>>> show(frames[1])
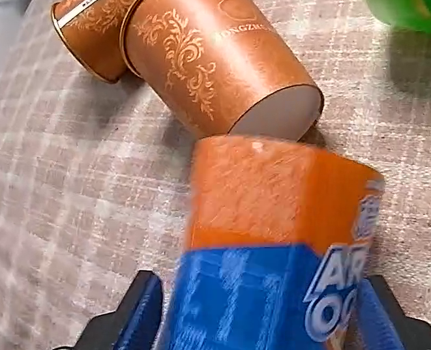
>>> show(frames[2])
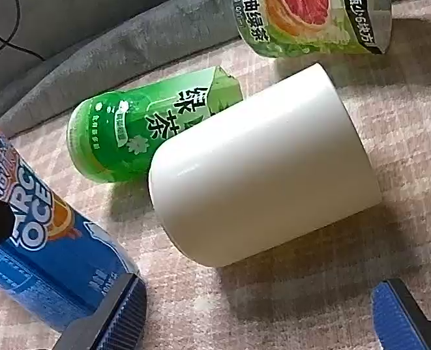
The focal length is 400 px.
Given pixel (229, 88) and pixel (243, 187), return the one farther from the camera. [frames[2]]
pixel (229, 88)
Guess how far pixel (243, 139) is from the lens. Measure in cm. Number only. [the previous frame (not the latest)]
10.9
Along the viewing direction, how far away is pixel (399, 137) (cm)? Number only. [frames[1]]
15.6
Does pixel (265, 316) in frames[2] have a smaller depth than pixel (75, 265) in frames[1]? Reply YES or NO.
YES.
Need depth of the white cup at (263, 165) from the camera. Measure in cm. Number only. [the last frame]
16.3
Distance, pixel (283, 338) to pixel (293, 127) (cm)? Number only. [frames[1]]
9.6
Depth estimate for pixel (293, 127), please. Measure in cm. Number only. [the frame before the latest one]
16.8
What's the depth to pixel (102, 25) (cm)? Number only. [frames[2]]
41.1
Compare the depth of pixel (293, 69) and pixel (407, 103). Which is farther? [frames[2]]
pixel (293, 69)
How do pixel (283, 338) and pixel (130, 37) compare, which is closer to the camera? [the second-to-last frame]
pixel (283, 338)
